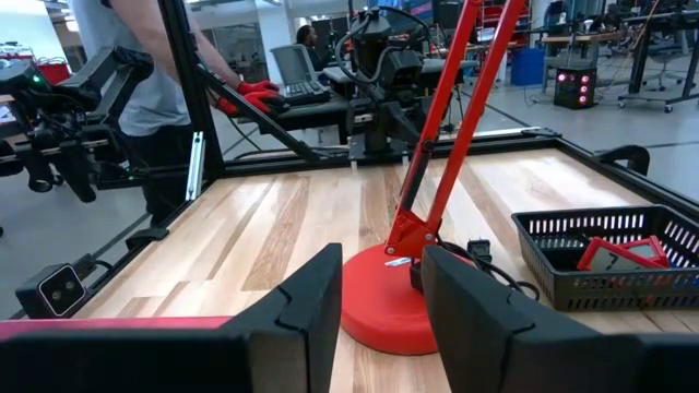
Question: Of pixel [572, 251] and pixel [592, 132], which one is farther from the camera?
Answer: pixel [592, 132]

Question: what is distance of pixel [608, 132] to the camera
Answer: ~3682 mm

Question: Need depth of pixel [202, 301] from the camera.
Answer: ~388 mm

Question: Roughly how far is pixel [427, 224] from pixel [572, 251] in the actual scene?
Answer: ~162 mm

Question: Measure the straight-line distance from pixel [592, 132] to pixel [608, 132].
Answer: ~145 mm

Question: Distance between pixel [680, 305] and pixel [354, 286] please
Answer: ~286 mm

Question: Distance of pixel [427, 224] from the lens?
Answer: ~322 mm

Question: Please tell me the depth of pixel [354, 286] as seen from the camera.
Answer: ~344 mm

